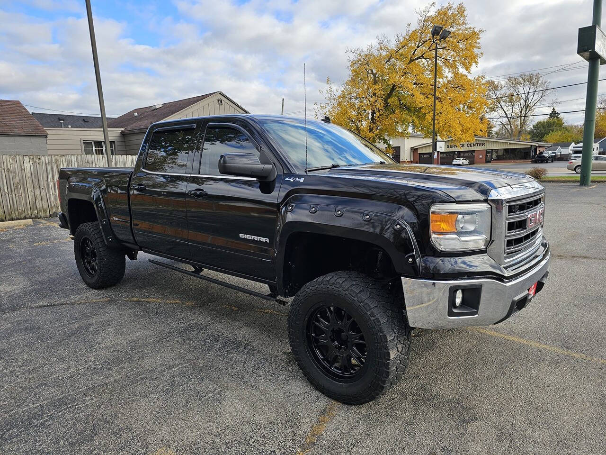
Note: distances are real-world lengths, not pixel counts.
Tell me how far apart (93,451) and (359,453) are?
1472mm

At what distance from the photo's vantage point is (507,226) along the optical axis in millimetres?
2477

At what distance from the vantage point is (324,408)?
2609 millimetres

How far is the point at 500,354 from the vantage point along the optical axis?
323 cm

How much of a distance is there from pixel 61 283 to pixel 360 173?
4.63 metres

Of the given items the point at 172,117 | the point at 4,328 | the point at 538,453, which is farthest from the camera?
the point at 172,117

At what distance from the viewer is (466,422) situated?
7.95 ft

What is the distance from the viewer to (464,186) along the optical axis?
2424mm

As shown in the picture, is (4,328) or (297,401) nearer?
(297,401)

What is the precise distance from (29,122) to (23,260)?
1461 cm

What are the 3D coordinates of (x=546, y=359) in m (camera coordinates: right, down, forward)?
(1.89, 1.03, 3.13)

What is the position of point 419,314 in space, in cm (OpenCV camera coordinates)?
(68, 51, 234)

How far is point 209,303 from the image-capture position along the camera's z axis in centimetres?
457

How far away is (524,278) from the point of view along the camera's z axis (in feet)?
8.18

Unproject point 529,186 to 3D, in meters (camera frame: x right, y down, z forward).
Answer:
(1.54, -0.28, 2.74)

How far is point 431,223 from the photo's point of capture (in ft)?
7.49

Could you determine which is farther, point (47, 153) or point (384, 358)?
point (47, 153)

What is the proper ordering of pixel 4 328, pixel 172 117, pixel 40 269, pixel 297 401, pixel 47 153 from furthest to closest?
pixel 172 117 > pixel 47 153 > pixel 40 269 > pixel 4 328 > pixel 297 401

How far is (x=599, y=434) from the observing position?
89.5 inches

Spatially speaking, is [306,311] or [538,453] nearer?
[538,453]

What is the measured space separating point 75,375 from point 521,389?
3225 millimetres

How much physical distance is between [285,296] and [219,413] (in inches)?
38.2

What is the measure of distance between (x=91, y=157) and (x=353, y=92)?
43.7 feet
